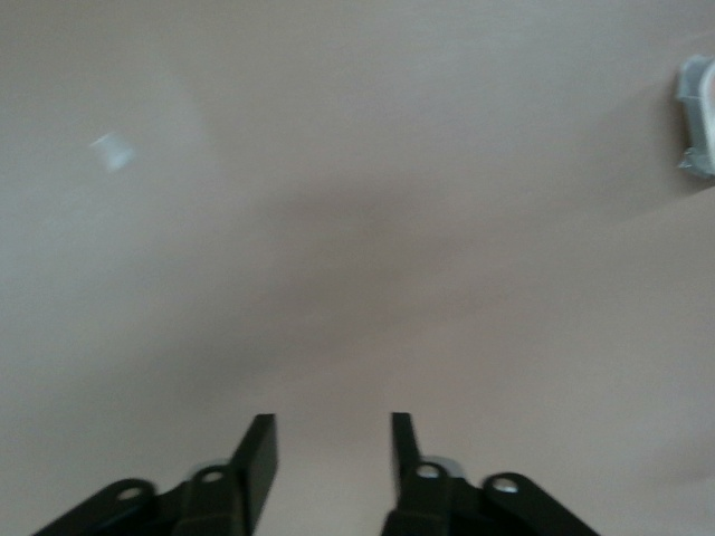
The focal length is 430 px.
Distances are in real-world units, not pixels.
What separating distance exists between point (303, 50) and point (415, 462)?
345mm

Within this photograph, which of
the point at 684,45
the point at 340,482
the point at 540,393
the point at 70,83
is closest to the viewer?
the point at 684,45

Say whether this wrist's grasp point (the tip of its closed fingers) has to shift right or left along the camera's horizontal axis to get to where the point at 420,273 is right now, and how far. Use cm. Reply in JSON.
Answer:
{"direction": "right", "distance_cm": 6.8}

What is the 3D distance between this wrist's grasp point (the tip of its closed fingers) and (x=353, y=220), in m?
0.269

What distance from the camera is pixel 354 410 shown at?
0.480 m

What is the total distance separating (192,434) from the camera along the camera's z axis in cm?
50.1

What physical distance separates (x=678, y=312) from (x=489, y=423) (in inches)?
8.70

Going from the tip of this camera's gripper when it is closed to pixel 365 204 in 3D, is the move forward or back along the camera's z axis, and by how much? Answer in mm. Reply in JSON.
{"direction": "forward", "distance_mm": 239}

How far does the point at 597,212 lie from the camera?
396 mm

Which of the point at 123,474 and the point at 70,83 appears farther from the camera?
the point at 123,474

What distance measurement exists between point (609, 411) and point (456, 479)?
42.8 centimetres

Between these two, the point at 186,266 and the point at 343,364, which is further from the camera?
the point at 343,364

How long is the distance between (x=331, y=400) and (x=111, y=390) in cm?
25.0

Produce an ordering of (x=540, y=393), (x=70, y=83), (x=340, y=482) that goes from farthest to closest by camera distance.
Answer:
(x=340, y=482), (x=540, y=393), (x=70, y=83)

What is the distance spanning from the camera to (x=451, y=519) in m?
0.104

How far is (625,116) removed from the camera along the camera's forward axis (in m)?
0.368

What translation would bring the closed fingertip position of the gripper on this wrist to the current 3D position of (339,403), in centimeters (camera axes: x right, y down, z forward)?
(-1.4, 8.2, 31.3)

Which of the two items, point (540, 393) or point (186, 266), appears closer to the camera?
point (186, 266)

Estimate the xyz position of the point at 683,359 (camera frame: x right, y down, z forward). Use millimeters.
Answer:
(332, 89, 441)

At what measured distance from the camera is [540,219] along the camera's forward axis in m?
0.400

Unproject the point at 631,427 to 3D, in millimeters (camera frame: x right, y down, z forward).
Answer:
(298, 170, 472)

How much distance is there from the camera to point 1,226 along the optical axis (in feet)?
1.396

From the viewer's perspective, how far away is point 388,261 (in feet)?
1.381

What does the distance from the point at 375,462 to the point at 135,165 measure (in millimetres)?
407

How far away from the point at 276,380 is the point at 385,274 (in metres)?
0.171

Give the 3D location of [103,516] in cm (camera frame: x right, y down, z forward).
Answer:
(-5.9, 5.6, 9.8)

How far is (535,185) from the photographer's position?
1.281ft
